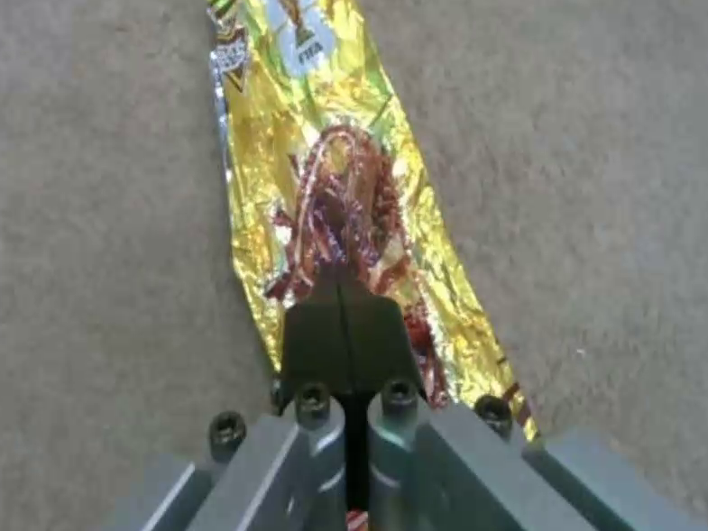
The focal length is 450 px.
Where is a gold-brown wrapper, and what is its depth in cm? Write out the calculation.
Position in the image: (325, 170)
Opposite edges: (232, 250), (425, 170)
Span in the image = sqrt((425 - 232)^2 + (250 - 170)^2) = 209 px
True span: about 7.0 cm
Distance from the camera = focal length * true span / span in the image = 450 * 7.0 / 209 = 15.1 cm
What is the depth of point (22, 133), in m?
0.138
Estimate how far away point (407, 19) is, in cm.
19.7
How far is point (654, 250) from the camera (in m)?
0.188
